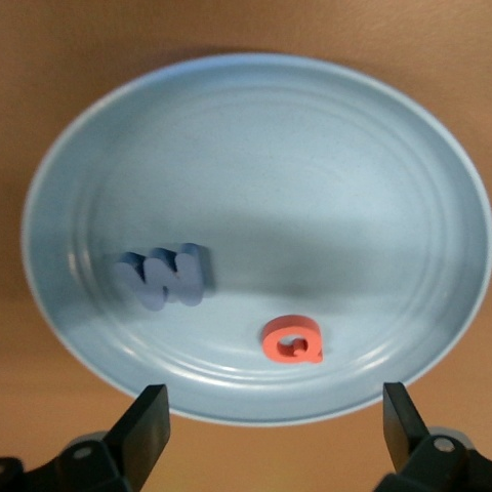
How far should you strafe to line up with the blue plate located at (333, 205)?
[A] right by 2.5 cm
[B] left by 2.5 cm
[A] right by 2.5 cm
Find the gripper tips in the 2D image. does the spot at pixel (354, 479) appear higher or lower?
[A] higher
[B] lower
[B] lower
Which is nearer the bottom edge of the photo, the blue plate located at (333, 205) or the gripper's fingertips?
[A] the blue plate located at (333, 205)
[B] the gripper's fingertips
[B] the gripper's fingertips
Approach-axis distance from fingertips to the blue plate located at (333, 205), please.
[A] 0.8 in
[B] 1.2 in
[A] 0.8 in
